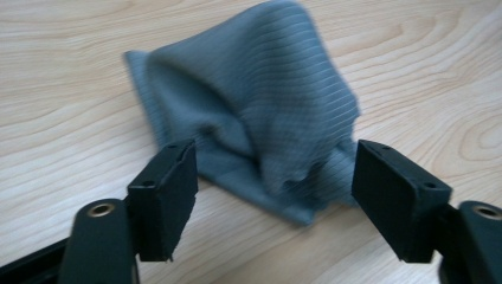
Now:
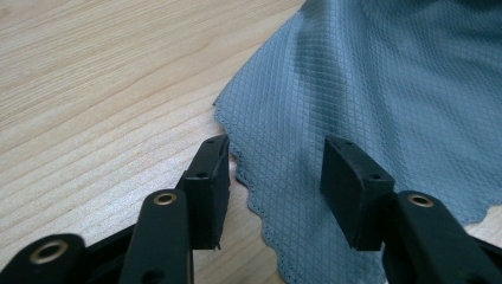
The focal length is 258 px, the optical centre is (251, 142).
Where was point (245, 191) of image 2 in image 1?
moved
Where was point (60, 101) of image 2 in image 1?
hidden
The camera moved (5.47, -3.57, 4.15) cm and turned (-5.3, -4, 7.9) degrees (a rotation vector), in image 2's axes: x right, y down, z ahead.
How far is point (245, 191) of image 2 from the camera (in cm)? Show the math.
In image 1: it moved, so can't triangulate
Depth by eye ≈ 9.6 cm
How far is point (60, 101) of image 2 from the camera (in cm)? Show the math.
In image 1: hidden, so can't triangulate
Depth by eye ≈ 12.9 cm
